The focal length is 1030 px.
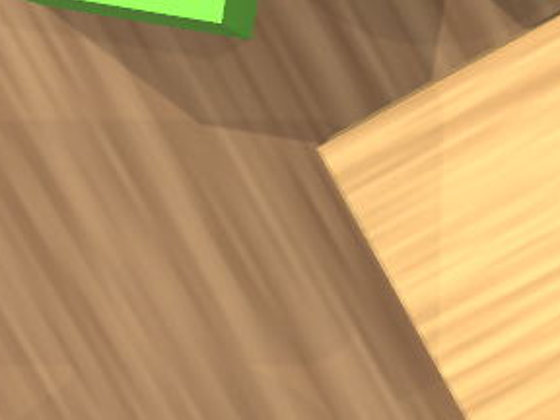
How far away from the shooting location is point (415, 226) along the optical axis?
0.438 feet

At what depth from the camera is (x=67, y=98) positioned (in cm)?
21.7

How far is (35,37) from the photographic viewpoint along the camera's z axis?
21.6 cm

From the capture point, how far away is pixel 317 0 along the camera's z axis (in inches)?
8.29

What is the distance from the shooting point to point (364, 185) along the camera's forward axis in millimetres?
133

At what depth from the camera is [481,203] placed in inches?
5.21
